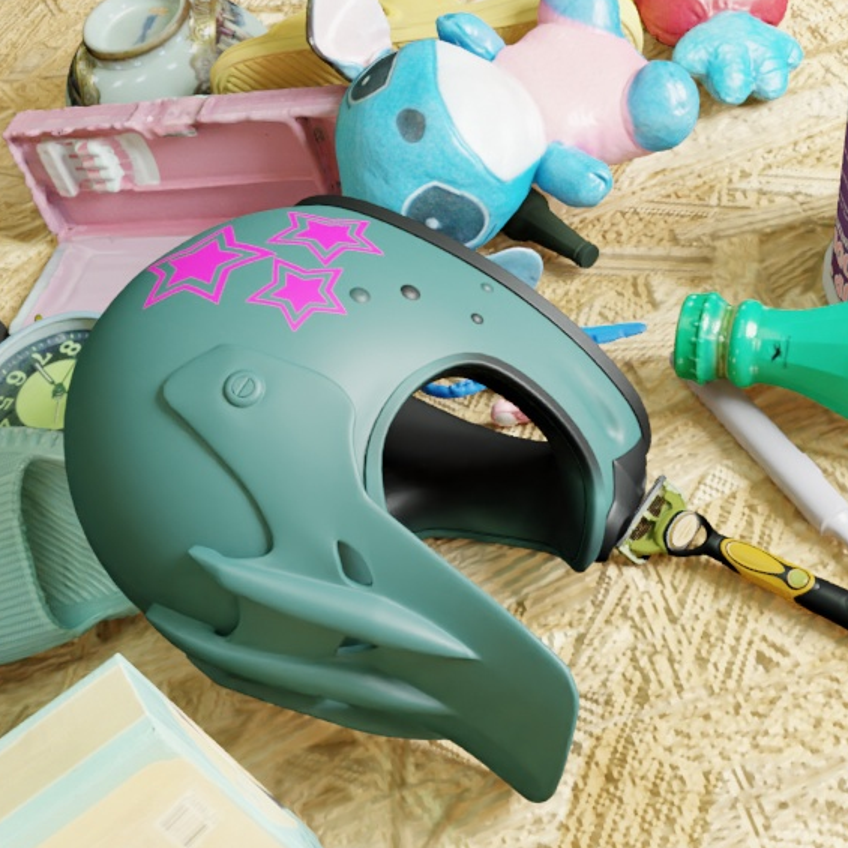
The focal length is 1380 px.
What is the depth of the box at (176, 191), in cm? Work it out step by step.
Edges: (3, 139), (336, 111)
Physical size ≈ 19.8 cm
Size in pixels = √((336 - 3)² + (139 - 111)²) = 334 px
Distance from the camera = focal length × physical size / size in pixels = 1380 × 19.8 / 334 = 81.8 cm
